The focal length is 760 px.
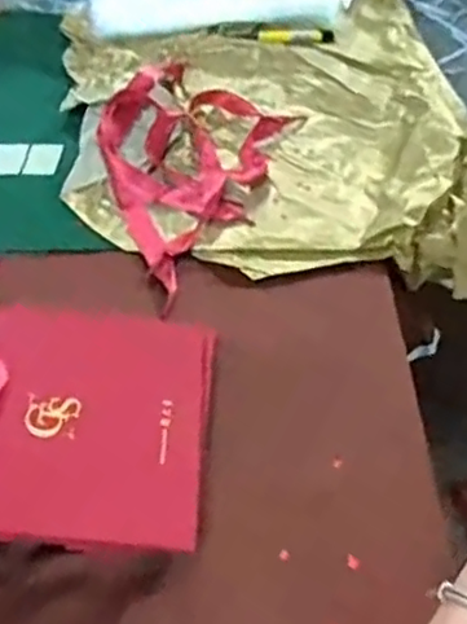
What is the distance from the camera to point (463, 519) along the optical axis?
0.455 metres

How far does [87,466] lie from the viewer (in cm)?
44.0

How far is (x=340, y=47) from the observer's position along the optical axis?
706 mm

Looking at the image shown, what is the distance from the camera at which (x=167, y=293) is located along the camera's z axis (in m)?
0.554

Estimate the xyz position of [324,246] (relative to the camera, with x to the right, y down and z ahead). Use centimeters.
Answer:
(6.8, -4.9, 56.4)

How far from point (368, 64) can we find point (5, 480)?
47.9 centimetres

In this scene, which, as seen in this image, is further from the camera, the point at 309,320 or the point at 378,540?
the point at 309,320

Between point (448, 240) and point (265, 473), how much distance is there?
24.3 centimetres

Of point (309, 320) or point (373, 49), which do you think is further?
point (373, 49)

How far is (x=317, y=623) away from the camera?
0.420 m

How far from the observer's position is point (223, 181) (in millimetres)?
597

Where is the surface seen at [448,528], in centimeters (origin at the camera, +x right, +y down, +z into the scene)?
(12.3, 12.4, 44.9)

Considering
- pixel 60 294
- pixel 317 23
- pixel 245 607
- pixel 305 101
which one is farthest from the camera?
pixel 317 23

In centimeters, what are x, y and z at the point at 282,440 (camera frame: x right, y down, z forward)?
(3.1, 8.1, 48.8)

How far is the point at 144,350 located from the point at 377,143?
0.889 feet

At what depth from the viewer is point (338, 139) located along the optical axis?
630 millimetres

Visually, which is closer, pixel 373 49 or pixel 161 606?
pixel 161 606

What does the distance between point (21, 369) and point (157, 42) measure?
1.240 ft

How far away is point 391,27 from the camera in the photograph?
692mm

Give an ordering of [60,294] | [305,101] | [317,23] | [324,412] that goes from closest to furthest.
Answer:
[324,412], [60,294], [305,101], [317,23]

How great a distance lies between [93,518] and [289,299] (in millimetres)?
205

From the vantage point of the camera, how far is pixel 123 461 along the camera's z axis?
1.468ft

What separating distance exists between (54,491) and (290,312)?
0.662 ft
